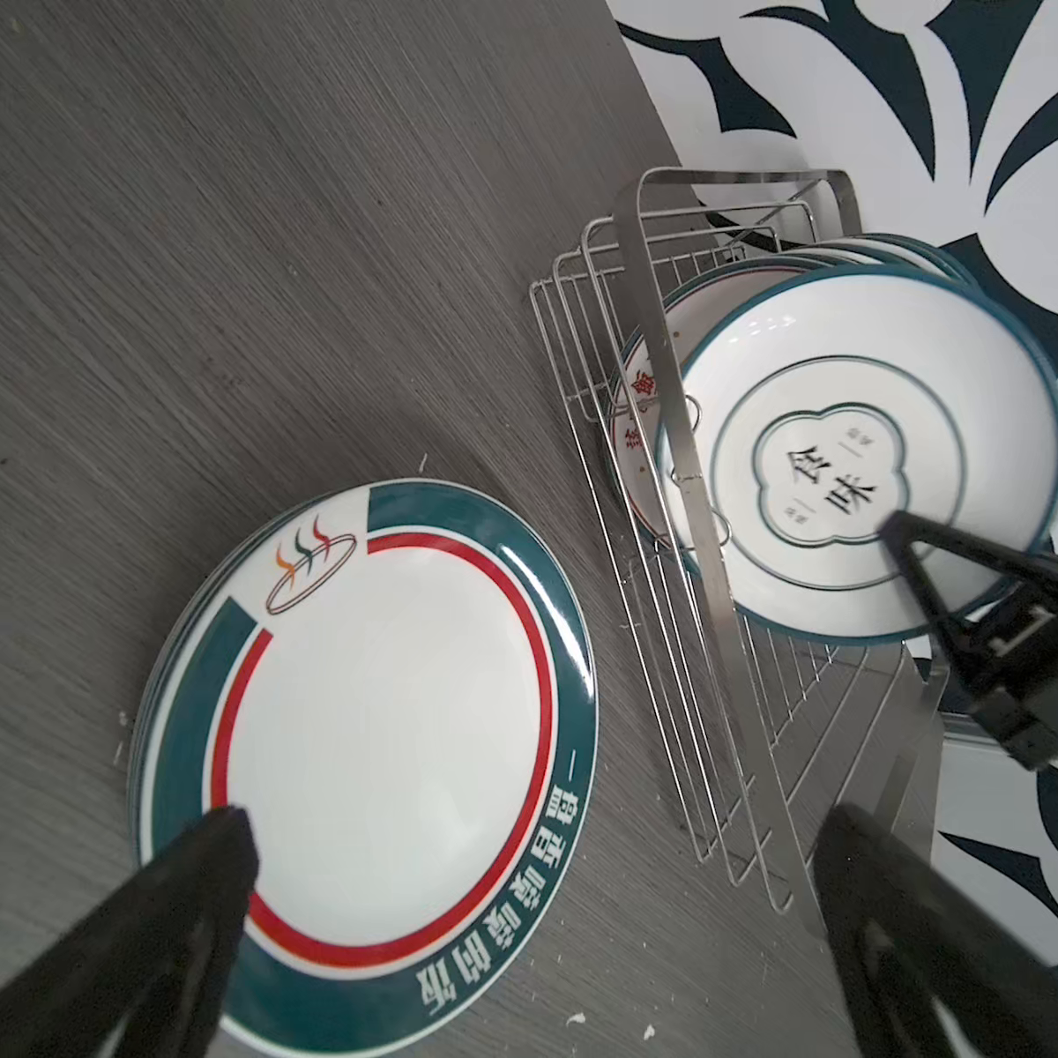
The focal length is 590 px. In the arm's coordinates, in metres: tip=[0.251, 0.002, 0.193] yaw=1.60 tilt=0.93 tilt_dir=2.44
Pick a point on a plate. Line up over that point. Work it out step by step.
Plate: at (374, 681)
Going straight down, the gripper lands at: (230, 726)
Error right in the picture ≈ 0.060 m
Error up in the picture ≈ 0.010 m
Picture right, in the arm's axes = (cos(yaw), sin(yaw)) = (cos(1.60), sin(1.60)) = (-0.029, 1.000)
Picture up, in the arm's axes = (-sin(yaw), cos(yaw)) = (-1.000, -0.029)
Move = error right · picture right + error up · picture up = 0.060 · (-0.029, 1.000) + 0.010 · (-1.000, -0.029) = (-0.012, 0.060) m
Target = tip + move = (0.251, 0.002) + (-0.012, 0.060) = (0.239, 0.062) m
Length of the move = √((-0.012)² + 0.060²) = 0.061 m
Already lined up (within 0.02 m)? 0.061 ≥ 0.02, so no
